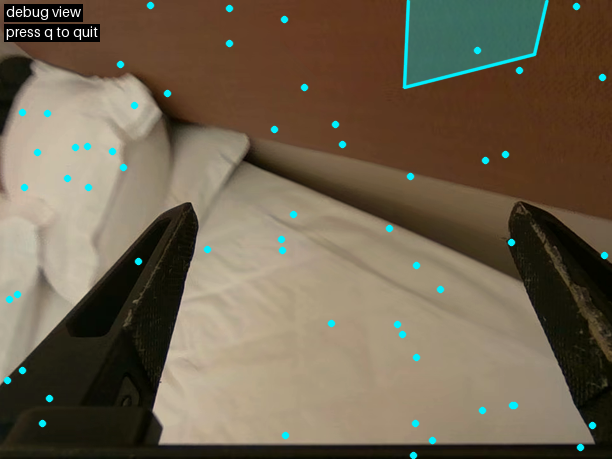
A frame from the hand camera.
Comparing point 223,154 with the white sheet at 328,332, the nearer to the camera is the white sheet at 328,332.
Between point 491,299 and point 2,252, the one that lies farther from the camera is point 2,252.
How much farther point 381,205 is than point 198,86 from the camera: 0.095 m.
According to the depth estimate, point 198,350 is 0.674 m from the camera.
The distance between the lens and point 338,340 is 0.550 m.
